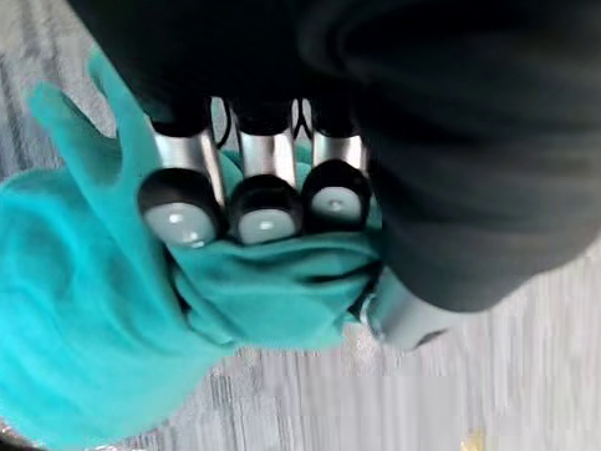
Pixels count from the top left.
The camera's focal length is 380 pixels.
Tell me the distance between the camera and the spot at (327, 39). Measure in millimeters. -> ~68 millimetres.
Please tell me the depth of the spot at (458, 224) as seen from the camera. Measure in millimeters. -> ~82 millimetres.
How far does the spot at (458, 224) sit from the spot at (392, 400) (millimeters)? -> ~813 millimetres.
For this image, determine the depth of the spot at (344, 354). Measure in millimeters. -> ~712 millimetres.
